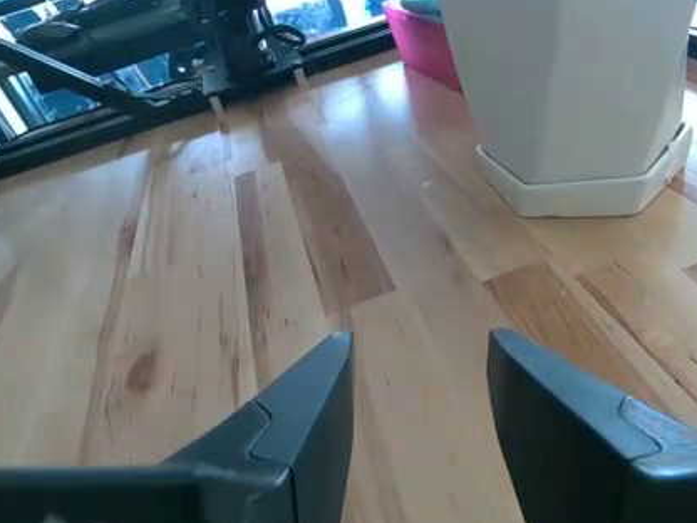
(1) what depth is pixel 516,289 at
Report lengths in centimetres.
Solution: 28.3 cm.
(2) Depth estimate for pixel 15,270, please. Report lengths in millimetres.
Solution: Around 459 mm.
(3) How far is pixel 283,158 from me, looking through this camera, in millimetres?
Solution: 499 mm or so.
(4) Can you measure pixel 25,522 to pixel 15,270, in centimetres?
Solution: Best guess: 49.2 cm.
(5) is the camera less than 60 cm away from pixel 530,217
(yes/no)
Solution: yes
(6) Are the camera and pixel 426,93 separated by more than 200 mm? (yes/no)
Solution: yes
